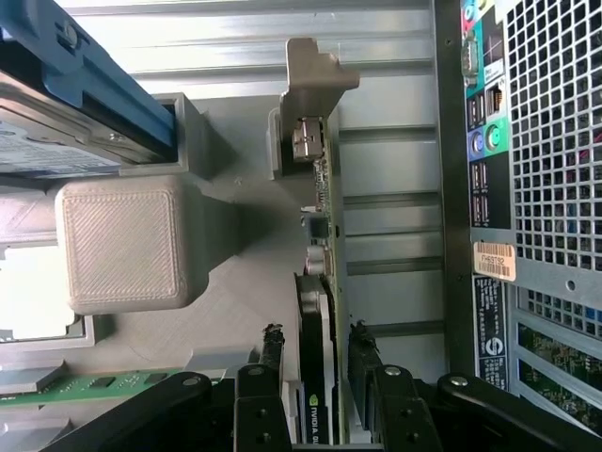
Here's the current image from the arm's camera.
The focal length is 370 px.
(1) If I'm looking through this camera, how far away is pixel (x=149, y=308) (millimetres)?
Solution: 79 mm
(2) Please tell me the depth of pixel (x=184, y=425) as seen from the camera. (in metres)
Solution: 0.093 m
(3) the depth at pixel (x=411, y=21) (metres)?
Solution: 0.221 m
